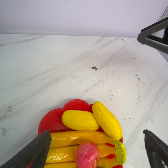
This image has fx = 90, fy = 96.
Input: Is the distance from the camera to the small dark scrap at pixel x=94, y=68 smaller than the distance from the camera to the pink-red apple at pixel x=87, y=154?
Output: no
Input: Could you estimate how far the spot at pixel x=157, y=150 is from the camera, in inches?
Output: I'd say 2.7 in.
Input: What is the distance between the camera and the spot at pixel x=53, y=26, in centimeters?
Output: I'd estimate 58.7 cm.
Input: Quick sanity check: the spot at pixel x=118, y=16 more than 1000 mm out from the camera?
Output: no
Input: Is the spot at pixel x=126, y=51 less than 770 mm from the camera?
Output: yes
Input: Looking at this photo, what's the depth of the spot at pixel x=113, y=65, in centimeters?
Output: Approximately 51.7 cm.
